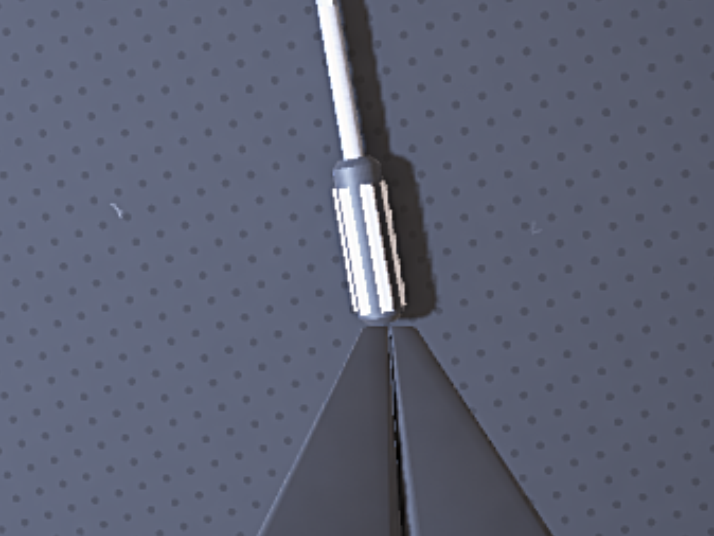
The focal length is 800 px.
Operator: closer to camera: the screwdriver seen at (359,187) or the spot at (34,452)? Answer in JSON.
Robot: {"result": "screwdriver seen at (359,187)"}
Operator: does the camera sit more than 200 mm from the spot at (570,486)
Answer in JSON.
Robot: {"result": true}
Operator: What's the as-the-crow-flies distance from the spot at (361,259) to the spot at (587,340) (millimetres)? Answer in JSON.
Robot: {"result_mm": 91}
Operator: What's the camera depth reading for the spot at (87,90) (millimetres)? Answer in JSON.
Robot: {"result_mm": 302}
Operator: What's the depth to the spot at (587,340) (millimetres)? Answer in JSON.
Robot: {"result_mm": 302}
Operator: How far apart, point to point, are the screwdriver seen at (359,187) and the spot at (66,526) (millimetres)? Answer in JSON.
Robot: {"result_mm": 181}
